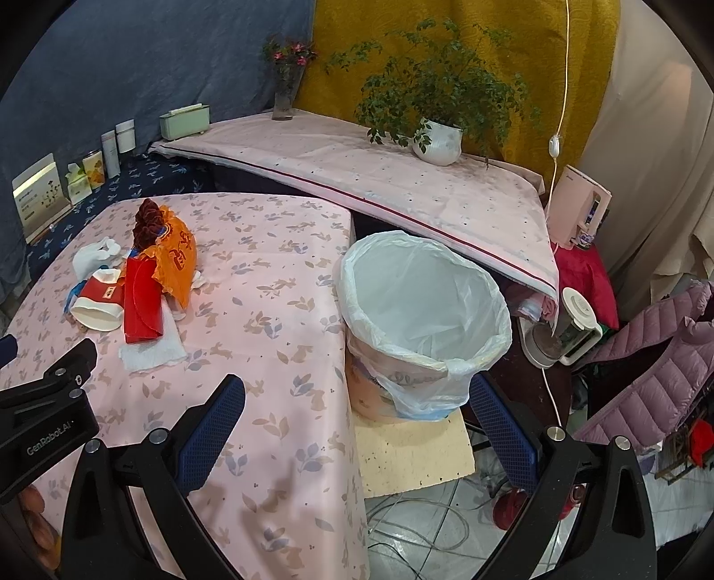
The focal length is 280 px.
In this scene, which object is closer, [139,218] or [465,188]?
[139,218]

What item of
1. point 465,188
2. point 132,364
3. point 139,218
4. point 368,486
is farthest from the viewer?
point 465,188

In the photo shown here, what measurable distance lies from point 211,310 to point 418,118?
809mm

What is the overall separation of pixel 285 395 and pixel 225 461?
3.57 inches

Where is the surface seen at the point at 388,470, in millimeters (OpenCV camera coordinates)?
(53, 302, 424)

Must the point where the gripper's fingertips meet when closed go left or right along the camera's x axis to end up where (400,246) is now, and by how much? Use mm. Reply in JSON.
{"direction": "right", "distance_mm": 69}

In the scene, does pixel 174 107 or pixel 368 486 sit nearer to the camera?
pixel 368 486

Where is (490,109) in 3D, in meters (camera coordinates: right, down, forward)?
(0.395, -0.574, 0.615)

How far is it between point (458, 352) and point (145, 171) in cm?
112.5

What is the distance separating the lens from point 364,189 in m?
0.53

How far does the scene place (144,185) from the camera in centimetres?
62.1

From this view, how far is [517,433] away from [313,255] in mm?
378

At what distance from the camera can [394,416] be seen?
0.44 metres

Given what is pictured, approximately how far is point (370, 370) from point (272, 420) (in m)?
0.14

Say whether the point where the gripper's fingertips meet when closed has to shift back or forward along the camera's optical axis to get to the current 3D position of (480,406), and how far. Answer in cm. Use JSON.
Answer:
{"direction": "back", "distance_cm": 3.4}

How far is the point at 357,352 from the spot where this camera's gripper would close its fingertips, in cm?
20.7

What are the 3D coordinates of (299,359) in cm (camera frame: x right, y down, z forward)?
(-6.3, 6.3, 28.7)

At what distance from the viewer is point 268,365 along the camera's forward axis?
0.910ft

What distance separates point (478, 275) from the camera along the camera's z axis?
16.80 inches

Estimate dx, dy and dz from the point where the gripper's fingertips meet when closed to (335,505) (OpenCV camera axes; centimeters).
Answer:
(-2.1, 14.2, 6.2)

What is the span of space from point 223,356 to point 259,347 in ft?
0.14

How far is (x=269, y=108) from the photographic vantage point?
3.779 ft

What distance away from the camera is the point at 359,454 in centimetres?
43.8

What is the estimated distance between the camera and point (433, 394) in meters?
0.31

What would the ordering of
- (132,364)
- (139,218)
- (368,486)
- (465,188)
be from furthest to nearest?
(465,188) > (368,486) > (139,218) > (132,364)

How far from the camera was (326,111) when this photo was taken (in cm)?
112.0

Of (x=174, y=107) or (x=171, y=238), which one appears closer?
(x=171, y=238)
